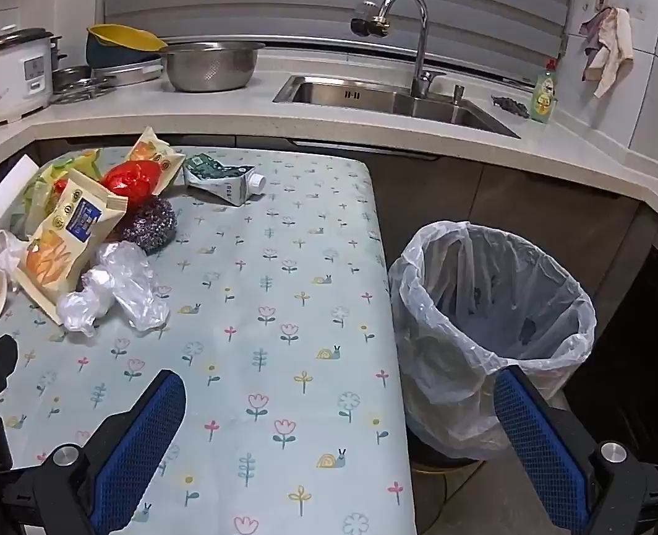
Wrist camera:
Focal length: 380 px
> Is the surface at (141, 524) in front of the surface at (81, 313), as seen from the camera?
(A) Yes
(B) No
A
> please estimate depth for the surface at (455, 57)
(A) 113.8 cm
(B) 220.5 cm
A
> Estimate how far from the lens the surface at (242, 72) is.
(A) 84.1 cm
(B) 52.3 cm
A
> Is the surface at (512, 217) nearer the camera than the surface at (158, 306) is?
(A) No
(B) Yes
A
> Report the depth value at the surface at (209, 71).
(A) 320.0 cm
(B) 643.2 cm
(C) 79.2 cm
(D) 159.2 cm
C
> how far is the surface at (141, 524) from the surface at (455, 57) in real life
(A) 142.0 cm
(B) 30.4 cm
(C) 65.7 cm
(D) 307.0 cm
A
